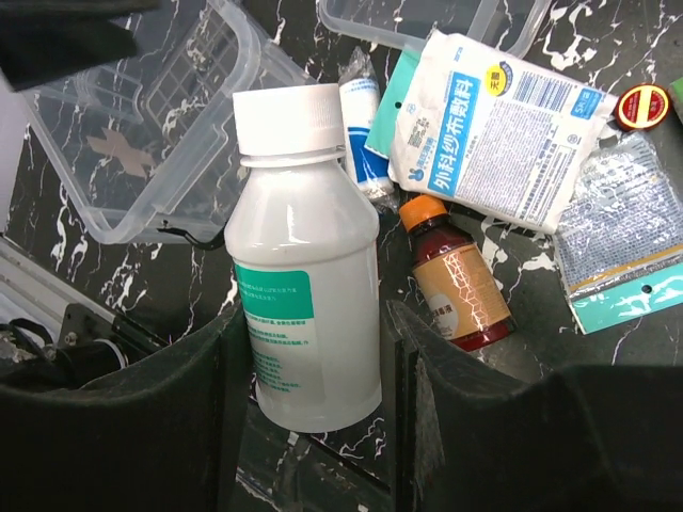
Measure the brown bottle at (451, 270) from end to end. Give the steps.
Actual size ≈ 9.8 cm
Opposite edges: (417, 197), (486, 345)
Size in pixels = √((486 - 417)² + (345 - 197)²) = 163 px
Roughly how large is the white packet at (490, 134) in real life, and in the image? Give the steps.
Actual size ≈ 11.0 cm
Opposite edges: (404, 100), (578, 170)
Size in pixels = √((578 - 404)² + (170 - 100)²) = 188 px
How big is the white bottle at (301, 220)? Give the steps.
Actual size ≈ 9.8 cm
Opposite edges: (300, 87), (304, 431)
Size in pixels = √((304 - 300)² + (431 - 87)²) = 344 px
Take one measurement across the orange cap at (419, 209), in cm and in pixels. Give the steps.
Actual size ≈ 2.7 cm
Opposite edges: (401, 219), (440, 200)
Size in pixels = √((440 - 401)² + (219 - 200)²) = 43 px
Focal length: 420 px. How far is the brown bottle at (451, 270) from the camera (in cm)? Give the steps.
Distance from the camera = focal length × actual size / size in pixels = 420 × 9.8 / 163 = 25.3 cm
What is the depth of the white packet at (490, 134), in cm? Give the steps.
Distance from the camera = focal length × actual size / size in pixels = 420 × 11.0 / 188 = 24.6 cm
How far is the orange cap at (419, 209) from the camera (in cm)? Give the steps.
Distance from the camera = focal length × actual size / size in pixels = 420 × 2.7 / 43 = 26.4 cm
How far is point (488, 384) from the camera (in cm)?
7.2
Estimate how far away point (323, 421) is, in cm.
12.6
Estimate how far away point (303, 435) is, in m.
0.341
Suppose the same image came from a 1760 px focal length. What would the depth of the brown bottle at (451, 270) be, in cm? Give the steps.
Distance from the camera = focal length × actual size / size in pixels = 1760 × 9.8 / 163 = 105.8 cm
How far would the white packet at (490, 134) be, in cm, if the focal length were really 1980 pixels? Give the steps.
Distance from the camera = focal length × actual size / size in pixels = 1980 × 11.0 / 188 = 115.9 cm
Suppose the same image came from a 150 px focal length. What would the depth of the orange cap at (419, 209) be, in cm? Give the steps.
Distance from the camera = focal length × actual size / size in pixels = 150 × 2.7 / 43 = 9.4 cm
